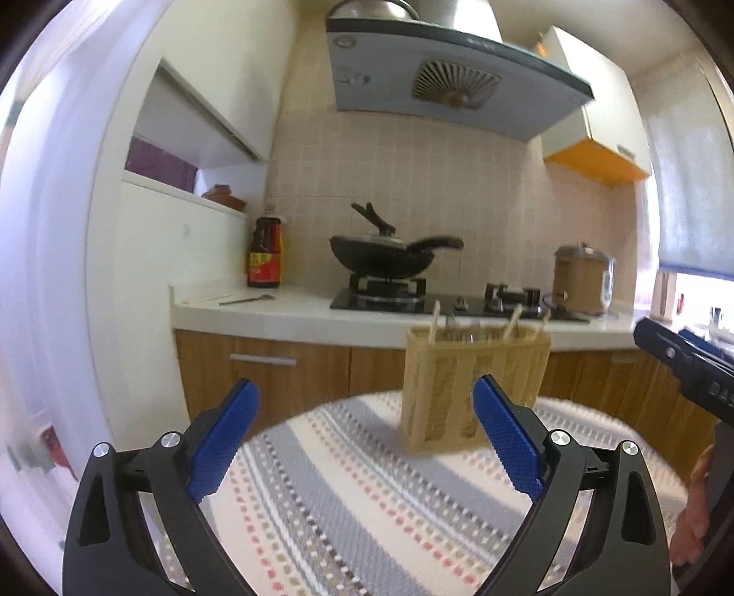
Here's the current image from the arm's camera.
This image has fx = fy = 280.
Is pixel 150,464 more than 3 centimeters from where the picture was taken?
yes
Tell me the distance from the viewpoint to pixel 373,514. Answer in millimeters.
Depth: 209 millimeters.
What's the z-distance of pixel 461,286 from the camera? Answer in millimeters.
Somewhere near 1109 millimeters.
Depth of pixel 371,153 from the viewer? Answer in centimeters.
102.3 centimeters from the camera.
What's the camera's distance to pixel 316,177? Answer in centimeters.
103.3 centimeters.
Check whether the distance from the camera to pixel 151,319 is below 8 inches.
no
